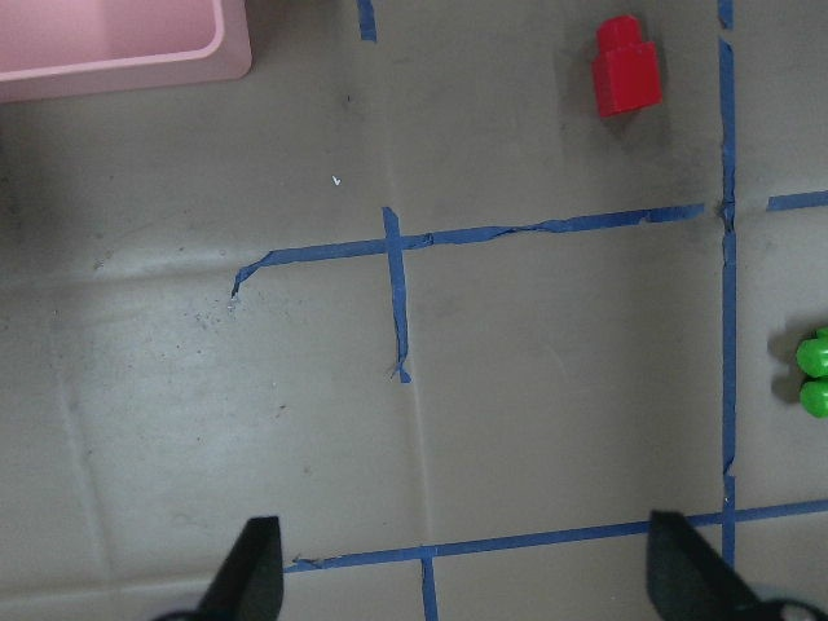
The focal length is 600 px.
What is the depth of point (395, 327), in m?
0.43
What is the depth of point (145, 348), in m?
0.43
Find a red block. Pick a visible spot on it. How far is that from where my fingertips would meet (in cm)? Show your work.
Where the fingertips would meet: at (460, 527), depth ≈ 16.0 cm
Red block: at (625, 67), depth ≈ 37.2 cm
Forward = object depth − fingertip depth = 37.2 − 16.0 = 21.2 cm
Right of the fingertips ≈ 11.8 cm
Down from the fingertips ≈ -20.8 cm
Total distance = √(forward² + right² + down²) = √(21.2² + 11.8² + (-20.8)²) = 32.0 cm
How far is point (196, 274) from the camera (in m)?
0.42
